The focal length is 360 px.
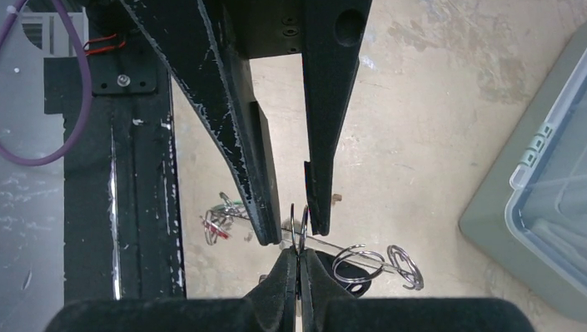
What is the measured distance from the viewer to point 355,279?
387 millimetres

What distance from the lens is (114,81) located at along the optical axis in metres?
0.407

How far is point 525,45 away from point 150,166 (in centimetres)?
54.9

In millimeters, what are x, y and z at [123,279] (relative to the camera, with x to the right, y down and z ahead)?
(-171, 115, 364)

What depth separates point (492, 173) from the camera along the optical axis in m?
0.438

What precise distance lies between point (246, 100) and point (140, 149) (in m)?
0.323

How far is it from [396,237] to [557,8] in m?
0.462

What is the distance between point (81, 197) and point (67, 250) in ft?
0.175

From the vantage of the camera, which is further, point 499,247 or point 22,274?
point 499,247

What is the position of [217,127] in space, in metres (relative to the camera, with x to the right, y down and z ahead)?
(-0.023, -0.011, 0.110)

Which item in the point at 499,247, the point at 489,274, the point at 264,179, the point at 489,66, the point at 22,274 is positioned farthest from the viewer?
the point at 489,66

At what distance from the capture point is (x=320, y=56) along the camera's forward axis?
0.098 meters

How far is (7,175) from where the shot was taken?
370 millimetres

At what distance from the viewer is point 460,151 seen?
1.534 feet

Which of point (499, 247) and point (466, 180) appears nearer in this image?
point (499, 247)

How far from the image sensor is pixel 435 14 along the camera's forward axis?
515mm

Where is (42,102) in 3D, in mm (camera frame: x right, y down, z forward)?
(-268, -67, 393)

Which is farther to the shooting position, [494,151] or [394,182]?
[494,151]

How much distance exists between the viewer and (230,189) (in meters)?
0.409

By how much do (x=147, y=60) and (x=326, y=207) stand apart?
0.365 m

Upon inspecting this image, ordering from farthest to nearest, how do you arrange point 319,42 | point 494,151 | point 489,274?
point 494,151
point 489,274
point 319,42

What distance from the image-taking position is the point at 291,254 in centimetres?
12.1

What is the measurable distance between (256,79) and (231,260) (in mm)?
216
